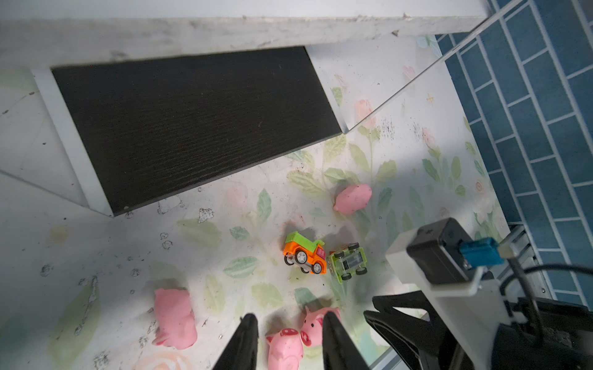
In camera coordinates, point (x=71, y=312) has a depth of 16 cm.
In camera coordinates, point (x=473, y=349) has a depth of 14 cm.
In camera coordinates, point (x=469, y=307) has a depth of 14 cm.
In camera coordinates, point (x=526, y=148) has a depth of 45 cm.
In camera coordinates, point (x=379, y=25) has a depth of 9 cm.
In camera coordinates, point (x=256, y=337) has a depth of 9 cm.
